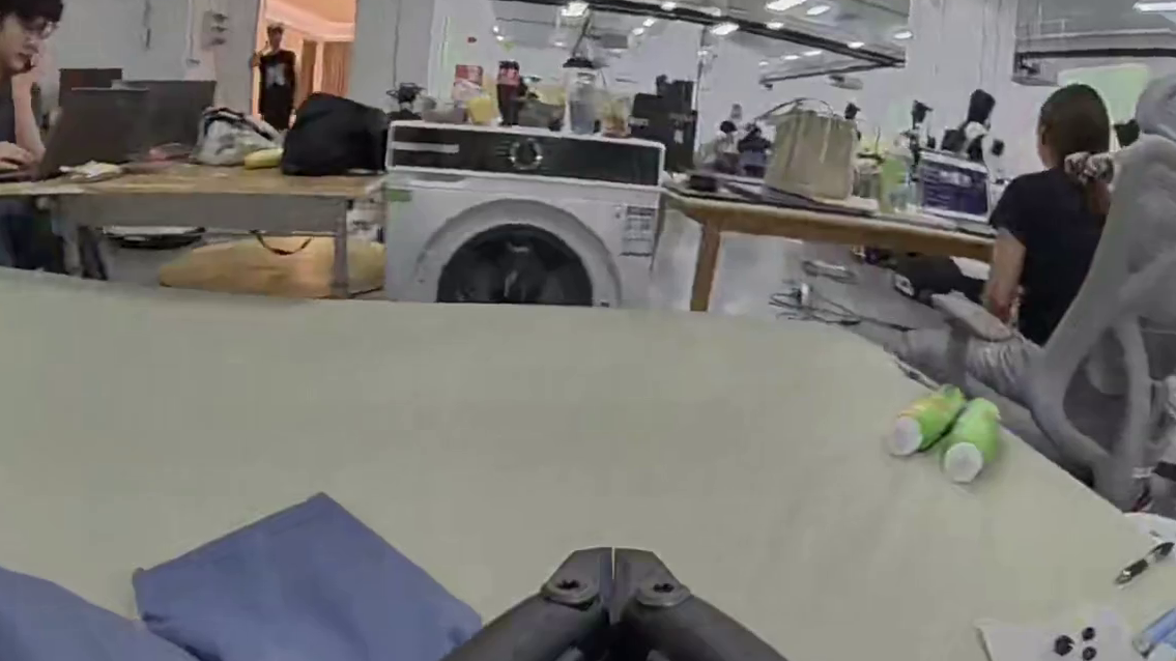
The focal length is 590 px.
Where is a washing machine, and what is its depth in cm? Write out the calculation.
Position in the image: (490, 211)
Edges: (384, 209), (658, 223)
Apparent size = sqrt((658 - 384)^2 + (223 - 209)^2) = 274 px
Real size: about 58.7 cm
Distance = focal length * real size / apparent size = 590 * 58.7 / 274 = 126.4 cm
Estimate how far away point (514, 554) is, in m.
0.381
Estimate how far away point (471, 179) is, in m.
1.180
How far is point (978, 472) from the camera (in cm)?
52.9
